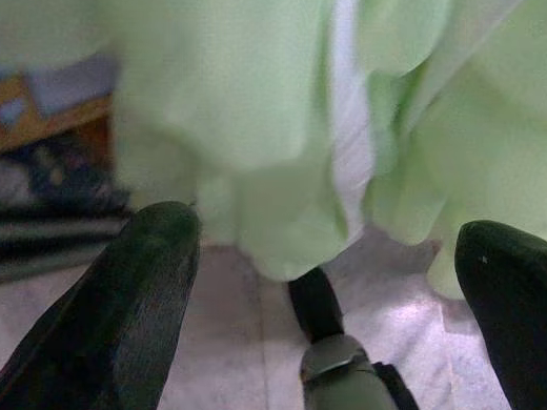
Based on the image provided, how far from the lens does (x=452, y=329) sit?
25.37 inches

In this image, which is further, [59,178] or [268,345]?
[268,345]

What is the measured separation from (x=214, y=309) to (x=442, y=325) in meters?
0.350

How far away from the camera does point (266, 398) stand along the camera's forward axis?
66.4 cm

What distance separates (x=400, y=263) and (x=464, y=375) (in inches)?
8.06

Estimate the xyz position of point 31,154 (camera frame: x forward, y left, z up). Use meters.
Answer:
(0.365, 0.199, 0.042)

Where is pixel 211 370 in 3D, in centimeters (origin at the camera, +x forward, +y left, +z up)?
(66.2, 9.4, -25.3)

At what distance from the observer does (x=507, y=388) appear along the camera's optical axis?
0.079 m

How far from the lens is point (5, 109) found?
0.293m

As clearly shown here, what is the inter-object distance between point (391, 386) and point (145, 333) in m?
0.291

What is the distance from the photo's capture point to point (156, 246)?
7.9 cm

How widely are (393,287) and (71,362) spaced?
62.9 centimetres

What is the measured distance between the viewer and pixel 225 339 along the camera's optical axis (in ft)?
2.156

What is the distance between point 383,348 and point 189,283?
0.610 meters

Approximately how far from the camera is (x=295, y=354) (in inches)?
25.68

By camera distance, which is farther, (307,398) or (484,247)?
(307,398)

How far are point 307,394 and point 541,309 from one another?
302 millimetres

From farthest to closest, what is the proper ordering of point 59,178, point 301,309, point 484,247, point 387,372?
1. point 301,309
2. point 59,178
3. point 387,372
4. point 484,247

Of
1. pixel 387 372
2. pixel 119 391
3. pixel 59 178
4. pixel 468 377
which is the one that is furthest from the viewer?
pixel 468 377

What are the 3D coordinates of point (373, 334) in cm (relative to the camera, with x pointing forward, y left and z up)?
(64.6, -15.3, -19.8)

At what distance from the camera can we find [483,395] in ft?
2.116

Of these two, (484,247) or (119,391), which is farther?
(484,247)

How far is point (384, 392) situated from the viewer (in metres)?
0.303
